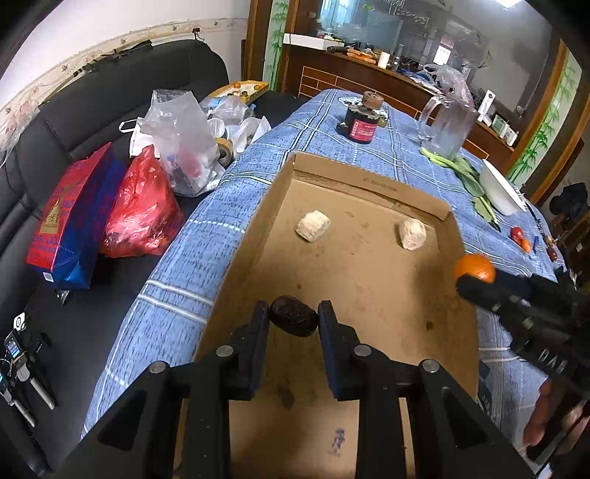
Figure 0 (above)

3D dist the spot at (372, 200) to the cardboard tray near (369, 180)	2.7 cm
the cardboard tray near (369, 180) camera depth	23.3 cm
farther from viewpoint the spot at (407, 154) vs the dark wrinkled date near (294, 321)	the spot at (407, 154)
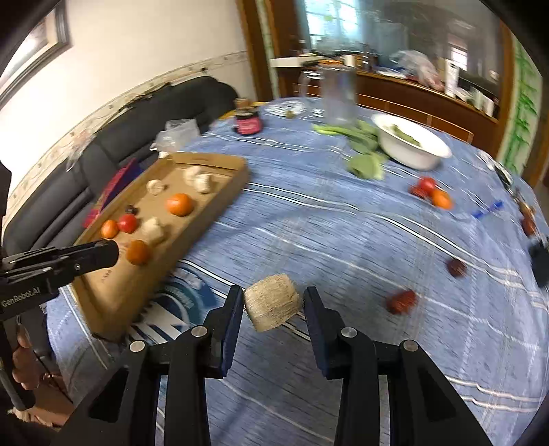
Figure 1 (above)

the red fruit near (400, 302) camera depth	15.4 cm
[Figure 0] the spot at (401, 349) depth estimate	16.0 cm
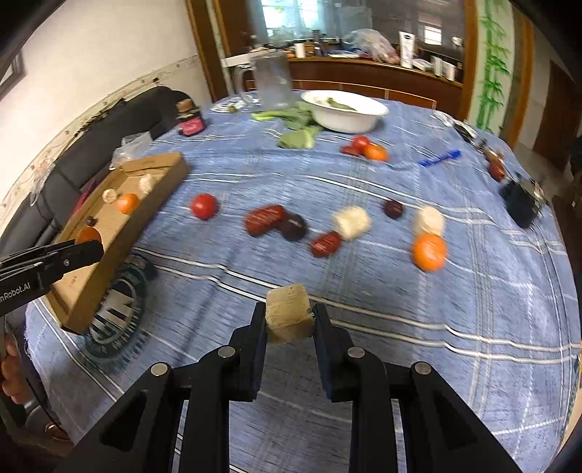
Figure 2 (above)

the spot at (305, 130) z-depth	34.9 cm
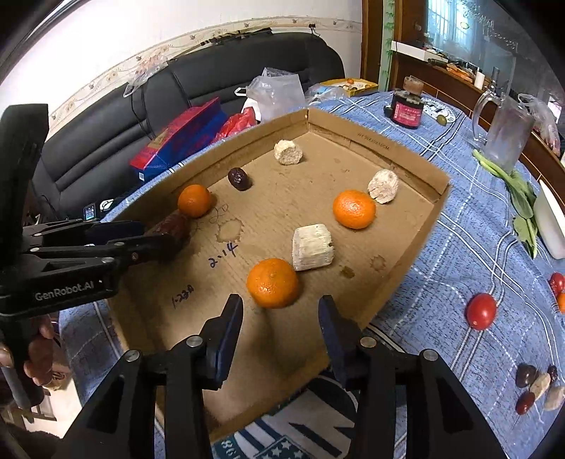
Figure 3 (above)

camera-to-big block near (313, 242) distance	14.1 cm
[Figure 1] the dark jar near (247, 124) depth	41.6 cm
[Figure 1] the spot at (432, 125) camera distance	57.9 cm
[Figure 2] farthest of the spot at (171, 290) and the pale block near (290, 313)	the spot at (171, 290)
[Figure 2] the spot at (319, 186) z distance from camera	25.2 cm
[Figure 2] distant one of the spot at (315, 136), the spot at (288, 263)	the spot at (315, 136)
